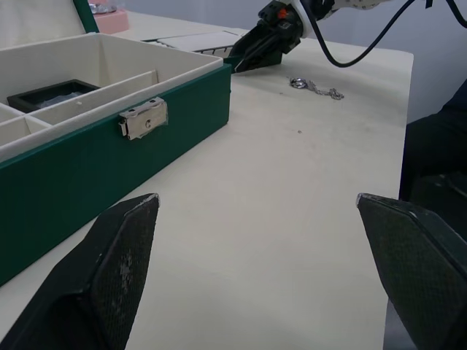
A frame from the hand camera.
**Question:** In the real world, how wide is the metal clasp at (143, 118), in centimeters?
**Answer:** 1.8 centimeters

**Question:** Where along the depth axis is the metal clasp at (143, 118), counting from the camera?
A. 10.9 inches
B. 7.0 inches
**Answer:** B

